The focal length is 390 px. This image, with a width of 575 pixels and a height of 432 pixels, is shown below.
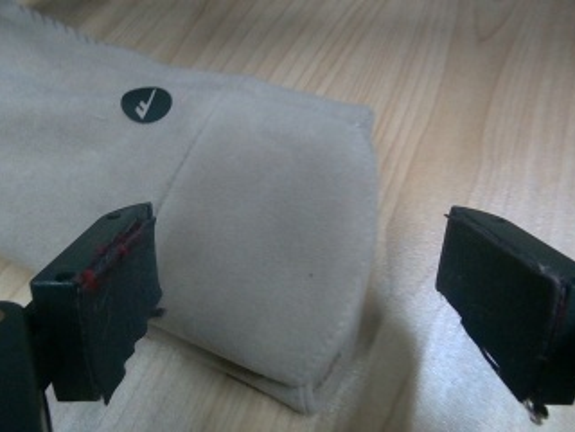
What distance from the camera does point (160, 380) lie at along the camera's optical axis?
10.7cm

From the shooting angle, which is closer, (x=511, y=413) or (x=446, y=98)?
(x=511, y=413)

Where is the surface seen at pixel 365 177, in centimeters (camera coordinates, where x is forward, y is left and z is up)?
(12.0, -2.4, 1.2)

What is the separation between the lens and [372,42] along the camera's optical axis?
0.175 m

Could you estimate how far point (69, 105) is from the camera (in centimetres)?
13.8

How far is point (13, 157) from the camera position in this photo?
0.398ft

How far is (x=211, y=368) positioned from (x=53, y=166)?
0.081 metres

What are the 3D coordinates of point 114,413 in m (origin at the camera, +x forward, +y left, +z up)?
(0.103, 0.047, -0.054)

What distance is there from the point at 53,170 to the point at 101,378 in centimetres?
8.2

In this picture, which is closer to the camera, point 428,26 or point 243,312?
point 243,312

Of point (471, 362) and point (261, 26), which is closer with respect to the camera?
point (471, 362)

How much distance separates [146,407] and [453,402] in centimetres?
8.3

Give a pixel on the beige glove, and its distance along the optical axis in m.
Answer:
(151, 189), 0.119 m

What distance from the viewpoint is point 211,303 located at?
96mm

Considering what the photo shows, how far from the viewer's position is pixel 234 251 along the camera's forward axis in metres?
0.104

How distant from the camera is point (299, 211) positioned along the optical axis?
0.111 m

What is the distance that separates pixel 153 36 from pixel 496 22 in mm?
157

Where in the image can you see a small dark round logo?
(146, 105)

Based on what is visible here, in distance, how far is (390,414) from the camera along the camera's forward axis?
104 millimetres
